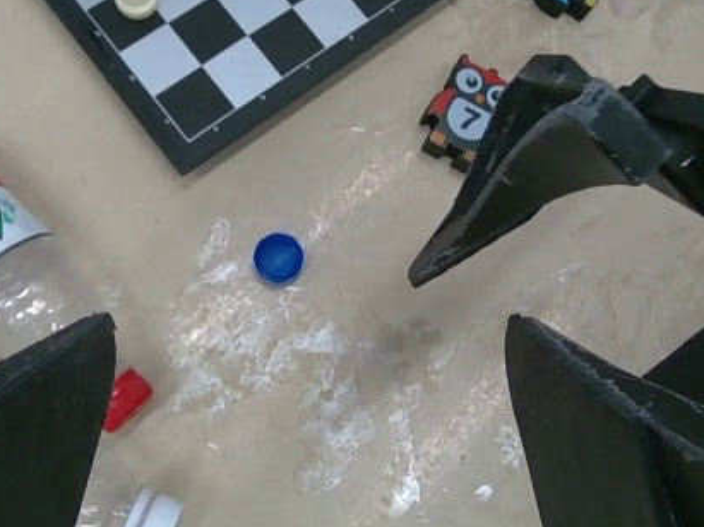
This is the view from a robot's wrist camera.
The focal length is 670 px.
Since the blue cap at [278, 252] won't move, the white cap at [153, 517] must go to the right in the image to meet it.
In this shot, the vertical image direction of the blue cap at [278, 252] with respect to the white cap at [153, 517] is up.
